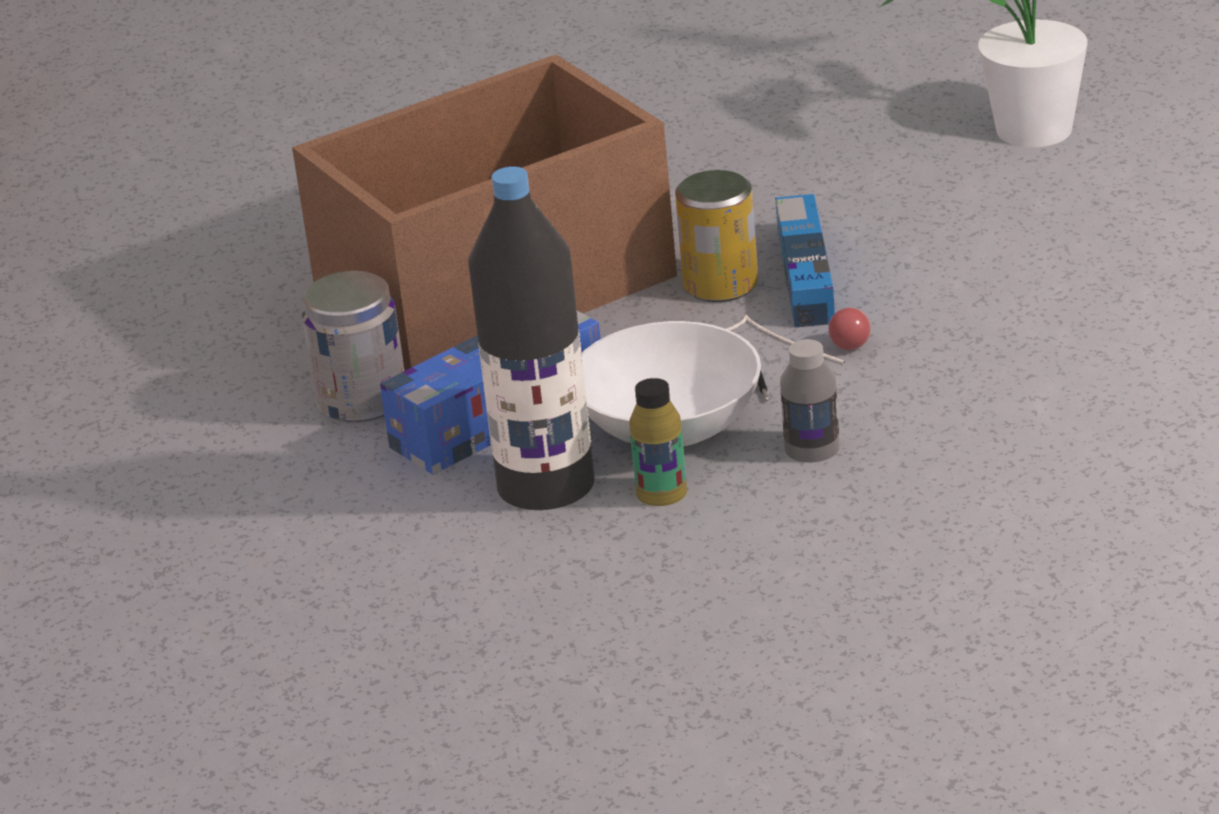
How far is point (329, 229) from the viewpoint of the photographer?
9.875 ft

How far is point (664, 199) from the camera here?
9.959 ft

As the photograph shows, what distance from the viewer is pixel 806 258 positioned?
9.867ft

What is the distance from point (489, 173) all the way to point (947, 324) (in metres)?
0.502

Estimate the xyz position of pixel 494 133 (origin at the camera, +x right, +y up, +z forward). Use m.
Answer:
(-0.115, 0.273, 3.128)

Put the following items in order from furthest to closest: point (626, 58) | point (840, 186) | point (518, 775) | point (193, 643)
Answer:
point (626, 58), point (840, 186), point (193, 643), point (518, 775)

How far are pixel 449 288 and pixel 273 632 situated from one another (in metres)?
0.448

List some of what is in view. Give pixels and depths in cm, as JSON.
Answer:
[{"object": "bowl", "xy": [677, 356], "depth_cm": 290.0}, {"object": "bottle", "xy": [809, 404], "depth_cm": 275.1}]

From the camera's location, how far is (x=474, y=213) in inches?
114.90

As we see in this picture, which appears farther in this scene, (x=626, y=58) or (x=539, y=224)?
(x=626, y=58)

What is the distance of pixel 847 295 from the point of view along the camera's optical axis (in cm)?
302.6

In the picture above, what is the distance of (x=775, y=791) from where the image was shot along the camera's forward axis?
240.1 centimetres

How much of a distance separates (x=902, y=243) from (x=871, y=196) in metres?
0.104

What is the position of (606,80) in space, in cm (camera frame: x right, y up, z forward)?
(-0.4, 36.2, 346.7)

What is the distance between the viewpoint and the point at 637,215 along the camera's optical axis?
3026mm

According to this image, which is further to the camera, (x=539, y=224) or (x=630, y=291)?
(x=630, y=291)

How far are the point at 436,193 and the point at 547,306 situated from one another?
1.641ft

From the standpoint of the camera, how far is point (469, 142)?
311.6 cm
